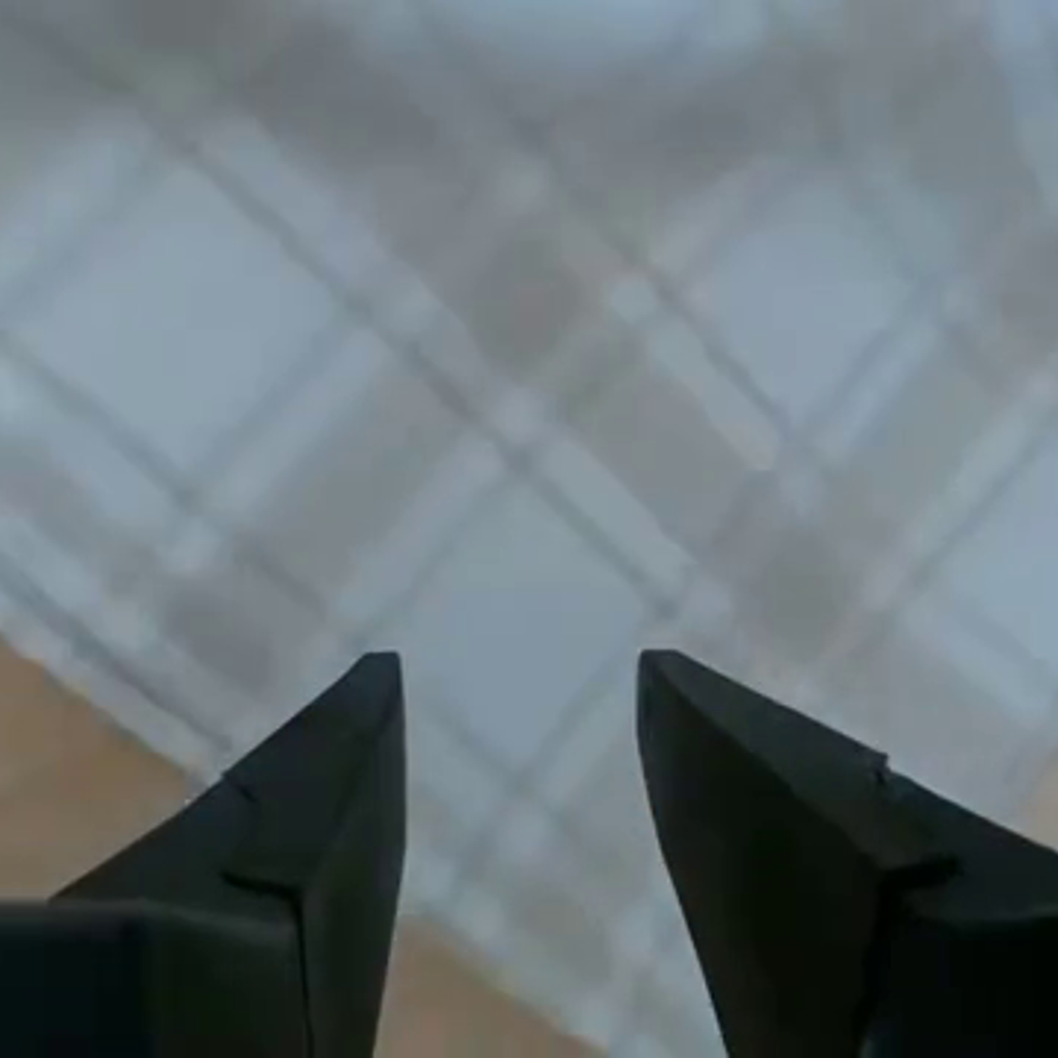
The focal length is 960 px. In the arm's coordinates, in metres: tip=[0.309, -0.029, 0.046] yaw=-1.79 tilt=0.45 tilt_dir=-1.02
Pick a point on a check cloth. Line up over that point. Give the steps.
Check cloth: at (598, 351)
Where the gripper would land: (386, 641)
Gap right in the picture ≈ 0.038 m
Gap up in the picture ≈ 0.049 m
Picture right, in the arm's axes = (cos(yaw), sin(yaw)) = (cos(-1.79), sin(-1.79)) = (-0.217, -0.976)
Picture up, in the arm's axes = (-sin(yaw), cos(yaw)) = (0.976, -0.217)
Move = gap right × picture right + gap up × picture up = 0.038 × (-0.217, -0.976) + 0.049 × (0.976, -0.217) = (0.040, -0.048) m
Target = tip + move = (0.309, -0.029) + (0.040, -0.048) = (0.349, -0.077) m
Length of the move = √(0.040² + (-0.048)²) = 0.062 m
Already lined up (within 0.02 m)? 0.062 ≥ 0.02, so no
